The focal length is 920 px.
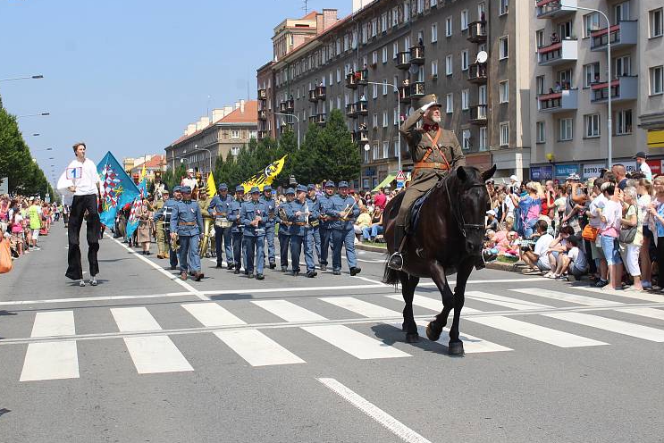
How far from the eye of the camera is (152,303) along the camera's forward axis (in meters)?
14.5

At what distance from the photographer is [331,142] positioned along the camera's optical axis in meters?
72.2

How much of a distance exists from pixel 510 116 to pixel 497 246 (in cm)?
3342

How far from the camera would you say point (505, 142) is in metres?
55.2

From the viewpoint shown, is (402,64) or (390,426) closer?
(390,426)

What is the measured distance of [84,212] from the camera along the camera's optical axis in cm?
1723

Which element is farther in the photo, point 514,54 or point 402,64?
point 402,64

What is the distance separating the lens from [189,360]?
356 inches

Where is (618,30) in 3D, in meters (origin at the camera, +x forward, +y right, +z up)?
(43.92, 13.66, 9.09)

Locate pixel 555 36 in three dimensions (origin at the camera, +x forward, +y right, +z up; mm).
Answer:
(49493, 12000, 9961)

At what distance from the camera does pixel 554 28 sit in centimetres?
5046

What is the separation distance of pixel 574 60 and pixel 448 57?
15.2 metres

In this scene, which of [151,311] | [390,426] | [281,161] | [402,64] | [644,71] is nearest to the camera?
[390,426]

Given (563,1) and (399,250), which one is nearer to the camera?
(399,250)

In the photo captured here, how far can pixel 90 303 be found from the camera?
48.4 feet

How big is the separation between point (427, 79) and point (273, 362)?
59.4m

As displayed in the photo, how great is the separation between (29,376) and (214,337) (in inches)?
105

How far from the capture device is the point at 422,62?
2649 inches

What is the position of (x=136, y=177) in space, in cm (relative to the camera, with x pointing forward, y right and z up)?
(3648, -778, 176)

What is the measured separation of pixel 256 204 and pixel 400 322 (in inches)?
377

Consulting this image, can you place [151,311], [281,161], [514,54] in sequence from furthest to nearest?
[514,54], [281,161], [151,311]

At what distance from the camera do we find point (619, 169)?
17396 millimetres

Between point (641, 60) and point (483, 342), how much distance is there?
122 ft
